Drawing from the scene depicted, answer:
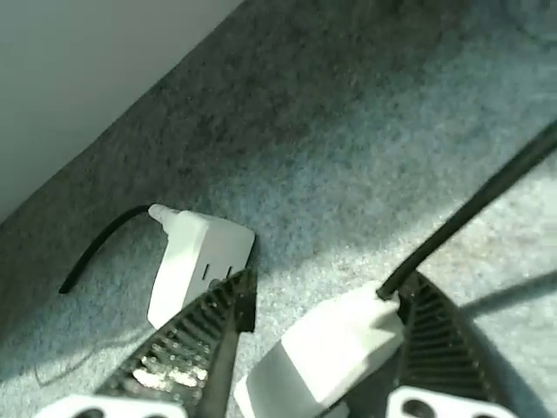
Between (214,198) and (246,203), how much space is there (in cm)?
2.1

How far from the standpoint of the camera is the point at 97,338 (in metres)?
0.216

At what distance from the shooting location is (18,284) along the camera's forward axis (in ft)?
1.003

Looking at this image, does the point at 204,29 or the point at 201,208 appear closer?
the point at 201,208

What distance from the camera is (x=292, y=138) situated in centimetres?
15.3

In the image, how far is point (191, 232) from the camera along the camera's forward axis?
14.2cm

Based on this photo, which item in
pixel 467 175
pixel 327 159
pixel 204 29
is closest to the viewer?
pixel 467 175

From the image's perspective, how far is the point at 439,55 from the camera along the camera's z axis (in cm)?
12.2

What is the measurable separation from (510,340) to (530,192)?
3.7cm

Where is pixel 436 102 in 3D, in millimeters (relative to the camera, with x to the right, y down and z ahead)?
(45, -32, 120)

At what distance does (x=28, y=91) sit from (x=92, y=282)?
114mm

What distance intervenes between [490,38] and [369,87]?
1.50 inches

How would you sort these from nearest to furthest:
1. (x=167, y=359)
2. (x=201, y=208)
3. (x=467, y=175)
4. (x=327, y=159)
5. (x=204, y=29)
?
1. (x=167, y=359)
2. (x=467, y=175)
3. (x=327, y=159)
4. (x=201, y=208)
5. (x=204, y=29)

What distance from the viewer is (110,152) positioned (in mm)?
246

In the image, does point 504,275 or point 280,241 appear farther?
point 280,241

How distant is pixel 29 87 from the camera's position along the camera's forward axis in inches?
8.58

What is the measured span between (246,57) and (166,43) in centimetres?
5.7

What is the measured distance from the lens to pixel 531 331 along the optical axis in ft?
0.313

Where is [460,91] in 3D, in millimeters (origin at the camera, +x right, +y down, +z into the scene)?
(51, -35, 116)

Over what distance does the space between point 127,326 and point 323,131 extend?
5.55 inches

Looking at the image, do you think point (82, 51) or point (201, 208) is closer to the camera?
point (201, 208)

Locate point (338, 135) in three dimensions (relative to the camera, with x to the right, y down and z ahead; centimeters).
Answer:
(1.8, -2.6, 14.0)

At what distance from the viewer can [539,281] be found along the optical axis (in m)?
0.096
